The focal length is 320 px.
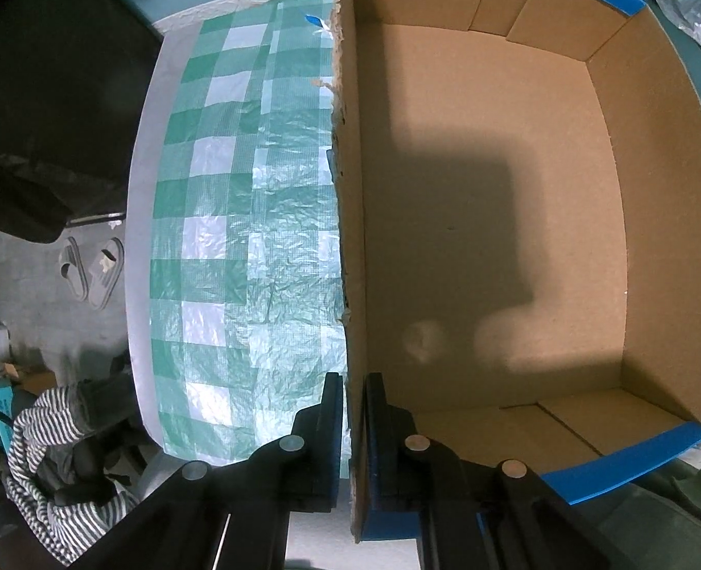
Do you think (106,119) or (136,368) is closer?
(136,368)

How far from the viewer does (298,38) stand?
19.8 centimetres

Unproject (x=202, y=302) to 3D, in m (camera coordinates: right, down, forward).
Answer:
(-0.104, 0.012, 0.205)

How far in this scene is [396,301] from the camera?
0.642 ft

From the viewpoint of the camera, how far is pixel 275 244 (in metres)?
0.203

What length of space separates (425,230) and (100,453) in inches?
38.60

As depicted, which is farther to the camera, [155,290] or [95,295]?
[95,295]

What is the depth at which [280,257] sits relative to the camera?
20.3 cm

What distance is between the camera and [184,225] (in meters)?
0.205

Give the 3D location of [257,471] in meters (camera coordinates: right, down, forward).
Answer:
(-0.022, 0.044, 0.064)

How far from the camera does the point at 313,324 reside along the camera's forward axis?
8.00 inches

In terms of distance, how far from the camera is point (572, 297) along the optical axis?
19.0 cm

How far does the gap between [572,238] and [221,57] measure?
1.030ft

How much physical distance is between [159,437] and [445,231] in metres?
0.274

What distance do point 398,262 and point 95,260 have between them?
1.237m

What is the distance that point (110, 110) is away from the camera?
466 mm
